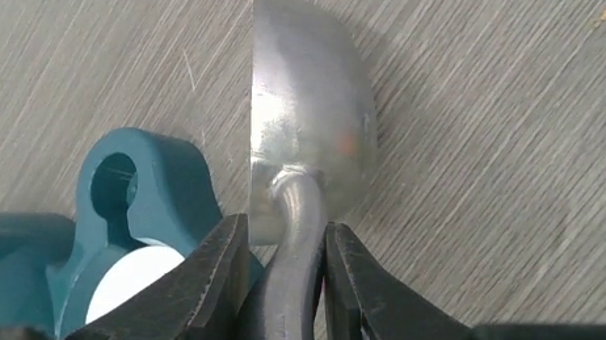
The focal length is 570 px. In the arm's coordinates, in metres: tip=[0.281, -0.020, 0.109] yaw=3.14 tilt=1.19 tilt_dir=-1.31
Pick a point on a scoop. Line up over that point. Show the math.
Scoop: at (312, 145)
Where the gripper would land: (282, 236)
Offset right in the image ≈ 0.003 m
Offset up in the image ≈ 0.027 m
Image right, in the arm's axes = (cos(yaw), sin(yaw)) = (cos(3.14), sin(3.14)) = (-1.000, 0.002)
Image up, in the arm's axes = (-sin(yaw), cos(yaw)) = (-0.002, -1.000)
Move = offset right × image right + offset up × image up = 0.003 × (-1.000, 0.002) + 0.027 × (-0.002, -1.000) = (-0.003, -0.027) m
New position = tip + move = (0.281, -0.020) + (-0.003, -0.027) = (0.278, -0.047) m
Length of the move = √((-0.003)² + (-0.027)²) = 0.027 m
Lined up already (within 0.02 m)? 0.027 ≥ 0.02, so no
